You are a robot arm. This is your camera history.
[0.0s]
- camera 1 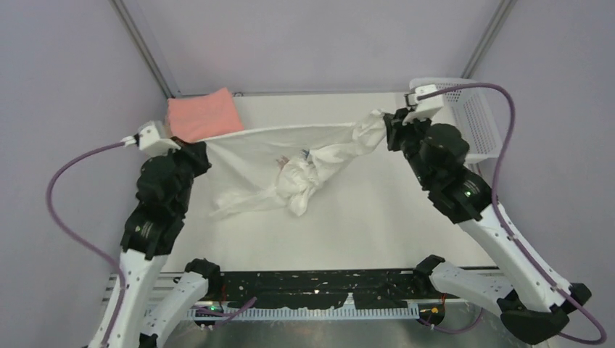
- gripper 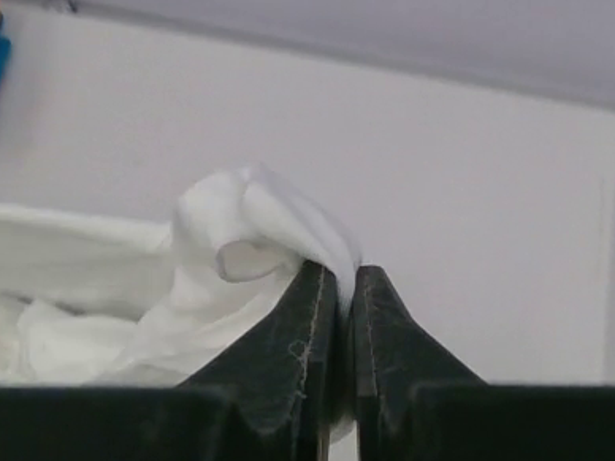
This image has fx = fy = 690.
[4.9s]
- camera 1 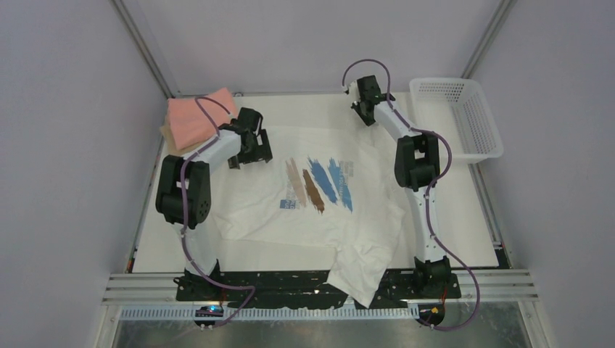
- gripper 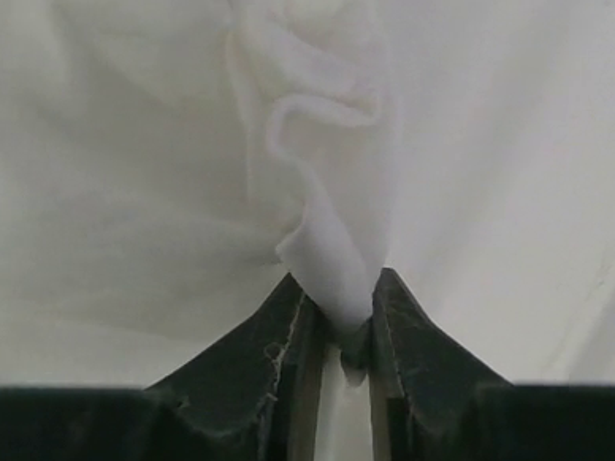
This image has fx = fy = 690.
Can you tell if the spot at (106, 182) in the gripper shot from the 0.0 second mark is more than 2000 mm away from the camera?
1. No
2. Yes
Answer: 1
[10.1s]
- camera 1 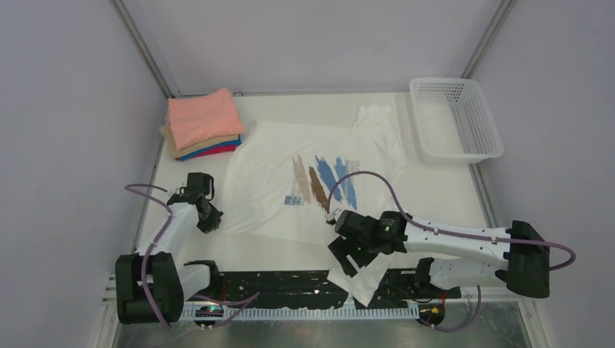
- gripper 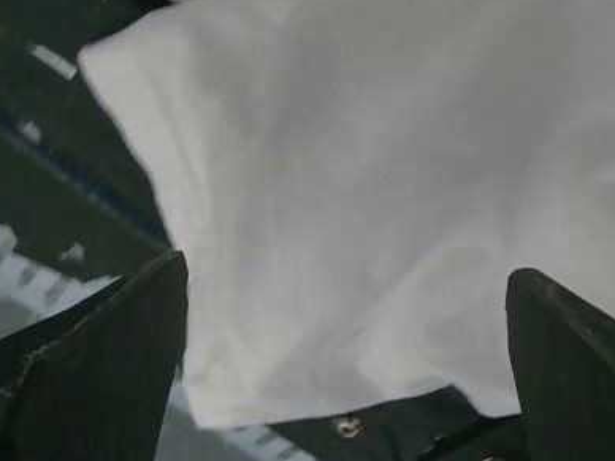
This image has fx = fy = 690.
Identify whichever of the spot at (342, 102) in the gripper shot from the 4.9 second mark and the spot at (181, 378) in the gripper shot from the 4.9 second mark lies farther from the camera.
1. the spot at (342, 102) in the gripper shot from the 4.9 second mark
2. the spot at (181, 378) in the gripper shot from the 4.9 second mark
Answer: 1
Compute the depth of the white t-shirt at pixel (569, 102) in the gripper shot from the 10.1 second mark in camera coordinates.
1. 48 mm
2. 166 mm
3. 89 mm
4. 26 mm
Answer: 2
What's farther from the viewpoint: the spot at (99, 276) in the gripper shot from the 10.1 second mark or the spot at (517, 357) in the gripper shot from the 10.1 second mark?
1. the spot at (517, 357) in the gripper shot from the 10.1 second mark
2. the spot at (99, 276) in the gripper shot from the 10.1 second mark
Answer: 2
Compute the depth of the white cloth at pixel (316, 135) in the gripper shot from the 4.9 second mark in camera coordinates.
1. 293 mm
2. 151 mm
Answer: 2
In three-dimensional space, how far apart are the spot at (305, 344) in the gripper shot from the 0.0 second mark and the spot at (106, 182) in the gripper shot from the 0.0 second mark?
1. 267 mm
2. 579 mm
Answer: 2
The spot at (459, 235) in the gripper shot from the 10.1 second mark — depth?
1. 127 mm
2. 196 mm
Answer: 2
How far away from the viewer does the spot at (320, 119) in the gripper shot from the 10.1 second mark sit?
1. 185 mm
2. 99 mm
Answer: 1
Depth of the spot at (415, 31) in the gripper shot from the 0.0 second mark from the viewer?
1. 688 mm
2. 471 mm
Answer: 1
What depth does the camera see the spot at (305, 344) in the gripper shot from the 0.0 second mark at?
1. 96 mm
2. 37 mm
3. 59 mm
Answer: 1
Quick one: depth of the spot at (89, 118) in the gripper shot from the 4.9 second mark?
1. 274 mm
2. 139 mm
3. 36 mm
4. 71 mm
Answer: 2
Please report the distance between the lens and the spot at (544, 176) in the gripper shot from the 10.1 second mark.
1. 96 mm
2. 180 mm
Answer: 2
